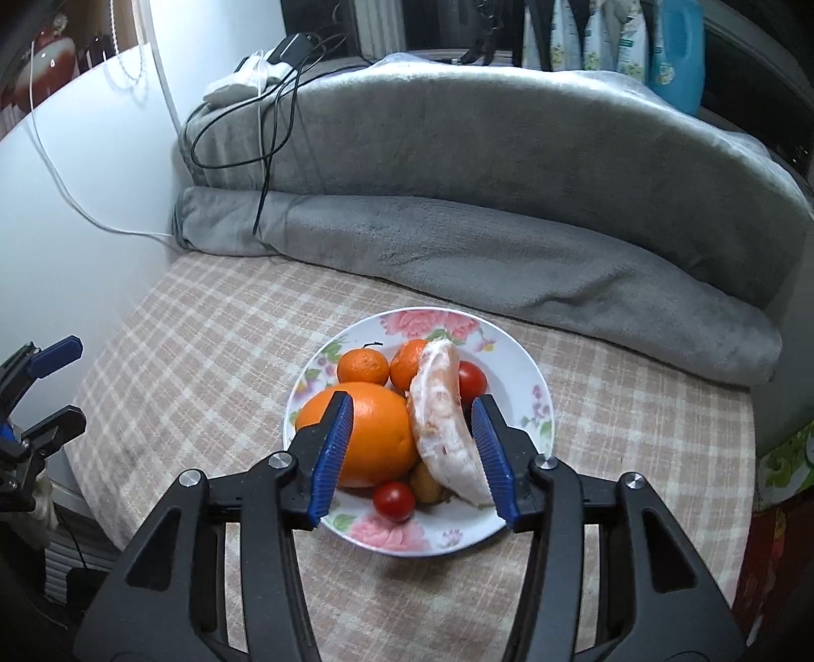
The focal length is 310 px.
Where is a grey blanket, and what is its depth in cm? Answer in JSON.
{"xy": [524, 267], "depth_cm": 25.6}
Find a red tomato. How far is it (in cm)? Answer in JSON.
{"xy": [394, 499], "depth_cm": 15.4}
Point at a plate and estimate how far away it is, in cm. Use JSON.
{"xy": [447, 527], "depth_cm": 15.0}
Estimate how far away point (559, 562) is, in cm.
4.2
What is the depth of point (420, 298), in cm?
30.4
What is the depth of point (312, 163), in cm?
31.2
